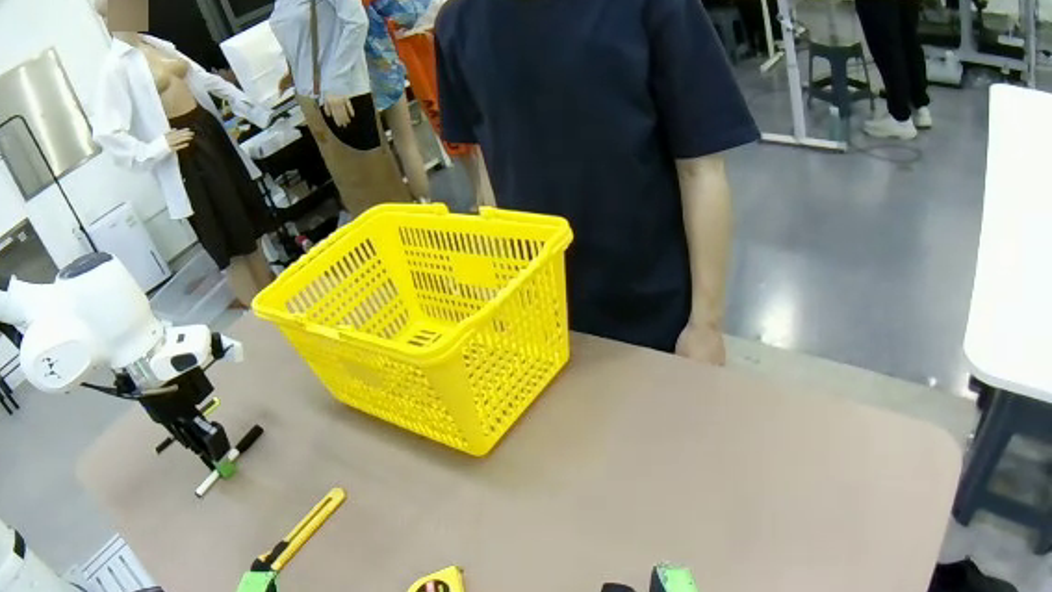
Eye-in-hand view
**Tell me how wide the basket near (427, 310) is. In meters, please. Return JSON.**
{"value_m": 0.337}

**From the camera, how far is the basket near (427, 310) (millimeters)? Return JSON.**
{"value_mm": 994}

